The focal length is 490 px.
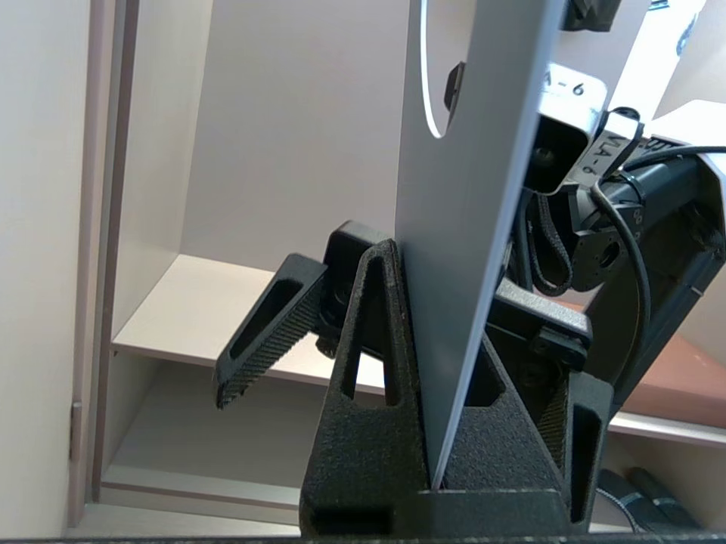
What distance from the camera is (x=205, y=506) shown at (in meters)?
1.059

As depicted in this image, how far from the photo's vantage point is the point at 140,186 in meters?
0.881

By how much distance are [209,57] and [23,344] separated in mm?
821

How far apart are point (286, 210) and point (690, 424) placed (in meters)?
1.126

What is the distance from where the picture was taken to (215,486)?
107.6 centimetres

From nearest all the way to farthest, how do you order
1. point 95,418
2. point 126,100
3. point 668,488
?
point 126,100
point 95,418
point 668,488

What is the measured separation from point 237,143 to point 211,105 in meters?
0.108

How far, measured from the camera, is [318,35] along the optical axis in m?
1.183

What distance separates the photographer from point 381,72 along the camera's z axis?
4.036ft

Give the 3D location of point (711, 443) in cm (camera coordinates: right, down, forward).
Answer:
(79.0, 39.0, 112.1)

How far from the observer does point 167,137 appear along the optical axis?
995 mm

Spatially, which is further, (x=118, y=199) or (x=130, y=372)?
(x=130, y=372)

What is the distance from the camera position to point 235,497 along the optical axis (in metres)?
1.070

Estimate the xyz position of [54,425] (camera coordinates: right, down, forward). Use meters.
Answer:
(-0.500, 0.249, 0.782)

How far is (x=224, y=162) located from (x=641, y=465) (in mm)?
1505

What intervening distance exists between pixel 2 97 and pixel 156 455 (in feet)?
2.808

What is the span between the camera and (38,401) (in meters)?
0.703

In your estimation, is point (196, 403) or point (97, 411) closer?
point (97, 411)

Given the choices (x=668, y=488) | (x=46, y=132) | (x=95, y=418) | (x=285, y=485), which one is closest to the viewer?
(x=46, y=132)

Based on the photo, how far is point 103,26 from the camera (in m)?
0.659

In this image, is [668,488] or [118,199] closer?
[118,199]

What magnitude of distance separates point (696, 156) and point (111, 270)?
827 millimetres

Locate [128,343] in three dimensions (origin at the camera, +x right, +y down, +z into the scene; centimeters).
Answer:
(-43.8, 13.3, 90.8)
